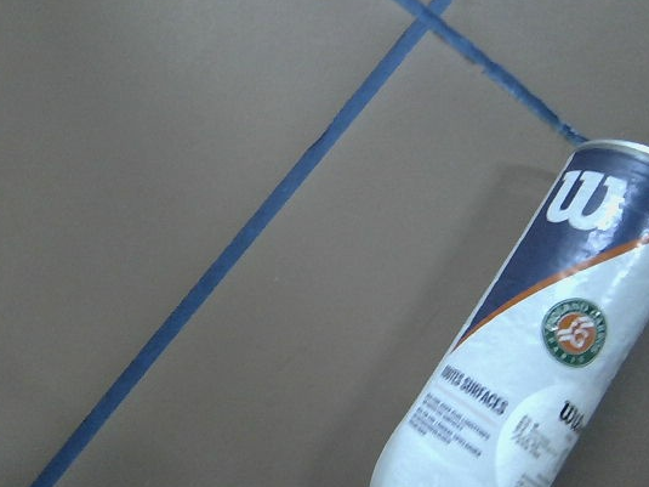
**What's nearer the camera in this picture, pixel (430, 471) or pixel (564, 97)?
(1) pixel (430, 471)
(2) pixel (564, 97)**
1

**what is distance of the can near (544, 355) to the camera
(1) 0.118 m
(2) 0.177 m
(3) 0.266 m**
3

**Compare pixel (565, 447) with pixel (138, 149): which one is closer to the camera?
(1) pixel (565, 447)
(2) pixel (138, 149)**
1

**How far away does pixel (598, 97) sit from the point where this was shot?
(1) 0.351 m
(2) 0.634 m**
1

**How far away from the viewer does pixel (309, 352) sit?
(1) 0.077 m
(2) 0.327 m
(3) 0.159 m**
2

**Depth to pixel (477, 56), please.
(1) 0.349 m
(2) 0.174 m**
1

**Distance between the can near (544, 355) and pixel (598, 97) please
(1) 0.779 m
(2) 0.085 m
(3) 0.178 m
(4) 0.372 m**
3

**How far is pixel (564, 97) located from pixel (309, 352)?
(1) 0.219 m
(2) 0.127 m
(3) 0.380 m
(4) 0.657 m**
1

